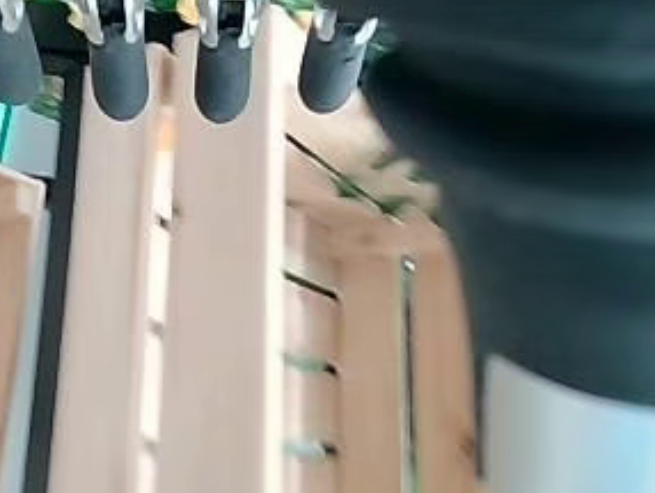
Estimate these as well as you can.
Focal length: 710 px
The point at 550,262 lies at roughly 0.068 m from the camera.
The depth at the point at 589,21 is 0.055 m.
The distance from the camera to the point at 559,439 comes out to 0.075 m.
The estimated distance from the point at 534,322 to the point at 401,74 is 0.027 m.
